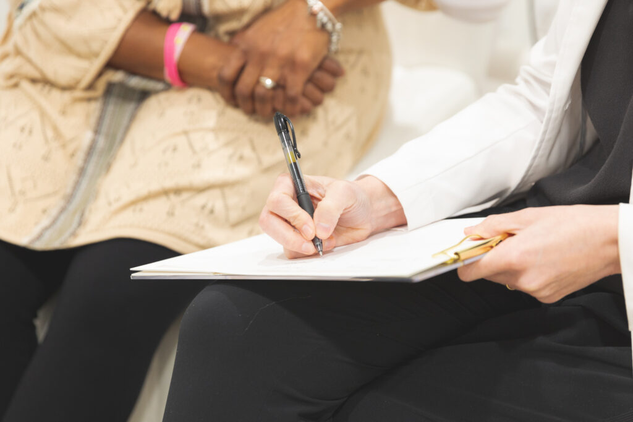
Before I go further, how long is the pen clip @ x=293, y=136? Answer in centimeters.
It's about 4.2 cm long.
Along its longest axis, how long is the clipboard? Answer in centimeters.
I'd say 30.8 cm.
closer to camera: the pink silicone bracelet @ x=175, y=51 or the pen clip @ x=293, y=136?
Looks like the pen clip.
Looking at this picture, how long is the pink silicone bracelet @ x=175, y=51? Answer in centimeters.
It comes to about 7.4 cm.
